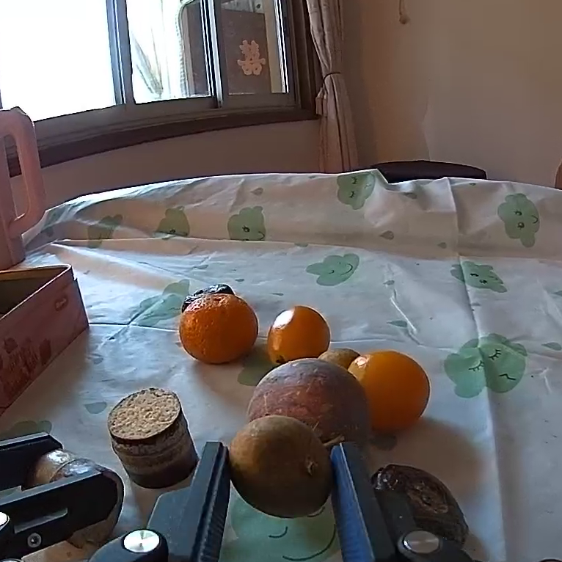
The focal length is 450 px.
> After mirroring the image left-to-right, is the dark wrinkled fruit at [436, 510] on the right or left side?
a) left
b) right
a
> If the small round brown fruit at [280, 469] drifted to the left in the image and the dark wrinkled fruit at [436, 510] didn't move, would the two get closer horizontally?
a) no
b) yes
a
